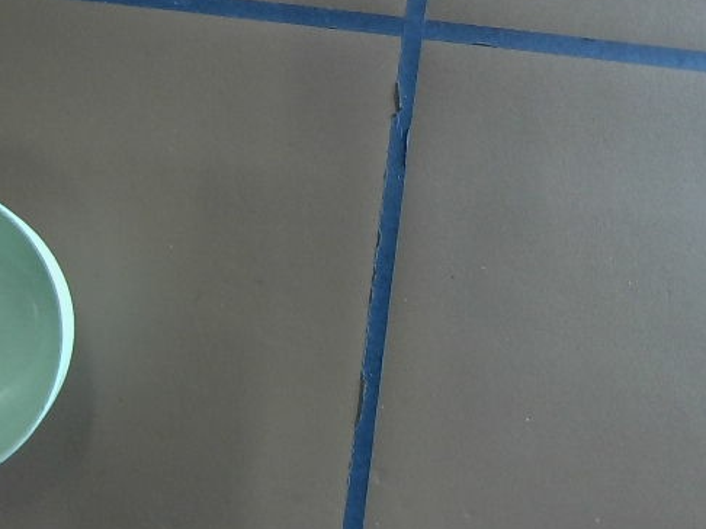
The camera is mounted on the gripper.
Question: Please report the distance between the lens and the spot at column 241, row 67. Give it in inches. Round it.
Answer: 13 inches

Question: Please report the distance between the lens and the spot at column 388, row 183. Give it in inches. Round it.
Answer: 13 inches

Question: Please report the distance between the lens and the spot at column 80, row 465. Give it in inches. Round it.
Answer: 13 inches

Question: Please report the distance between the lens and the spot at column 327, row 255. Give it in inches. Round it.
Answer: 13 inches

Question: Please report the distance between the lens and the spot at column 193, row 105. Give it in inches. Round it.
Answer: 13 inches

Question: Please report the distance between the lens and the spot at column 230, row 22. Give it in inches. Round it.
Answer: 13 inches

Question: depth from camera for the spot at column 663, row 519
Give it in inches. Round it.
Answer: 14 inches

Question: Calculate the distance from the spot at column 663, row 519 to the spot at column 327, row 255. Give it in inches. Round it.
Answer: 9 inches

